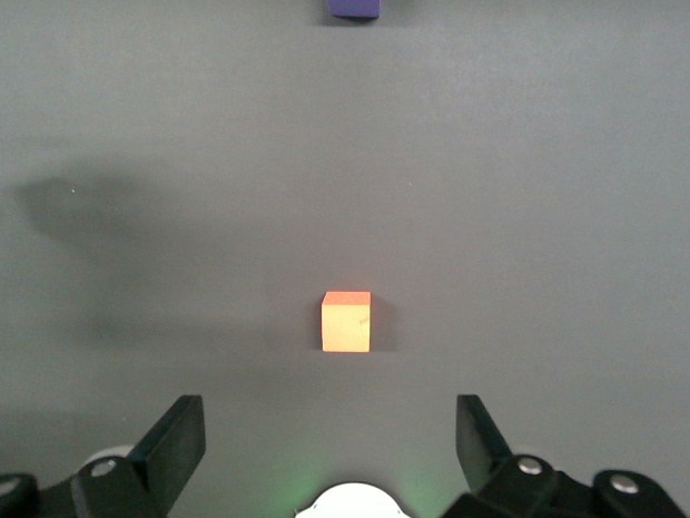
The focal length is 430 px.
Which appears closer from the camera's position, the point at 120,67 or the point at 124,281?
the point at 120,67

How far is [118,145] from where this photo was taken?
0.580 m

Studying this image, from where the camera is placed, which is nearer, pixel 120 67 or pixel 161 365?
pixel 120 67

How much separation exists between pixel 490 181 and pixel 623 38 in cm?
22.8

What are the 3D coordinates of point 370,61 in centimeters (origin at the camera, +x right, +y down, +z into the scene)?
(3.1, -24.8, 53.8)

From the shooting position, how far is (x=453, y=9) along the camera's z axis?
1.708 feet

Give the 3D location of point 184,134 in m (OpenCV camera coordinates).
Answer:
(-0.213, -0.165, 0.571)

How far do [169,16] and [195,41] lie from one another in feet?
0.145

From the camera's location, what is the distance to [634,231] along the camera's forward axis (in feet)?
1.825

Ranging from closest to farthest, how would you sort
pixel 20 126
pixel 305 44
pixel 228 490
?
pixel 305 44 → pixel 20 126 → pixel 228 490

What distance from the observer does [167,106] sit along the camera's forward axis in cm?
56.6

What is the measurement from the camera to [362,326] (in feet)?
1.796

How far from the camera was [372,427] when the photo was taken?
2.080ft

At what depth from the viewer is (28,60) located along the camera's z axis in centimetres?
56.7

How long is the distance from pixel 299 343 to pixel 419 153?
30.9cm

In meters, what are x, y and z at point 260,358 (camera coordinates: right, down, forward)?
(-0.122, 0.143, 0.625)

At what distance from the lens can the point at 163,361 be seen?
637 mm

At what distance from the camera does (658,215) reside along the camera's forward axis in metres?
0.550

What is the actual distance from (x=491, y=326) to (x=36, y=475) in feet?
2.445

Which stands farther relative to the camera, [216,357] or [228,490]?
[228,490]

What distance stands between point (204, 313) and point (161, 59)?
13.53 inches

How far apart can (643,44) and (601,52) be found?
0.050 meters

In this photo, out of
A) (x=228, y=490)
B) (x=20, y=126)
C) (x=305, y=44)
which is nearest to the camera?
(x=305, y=44)
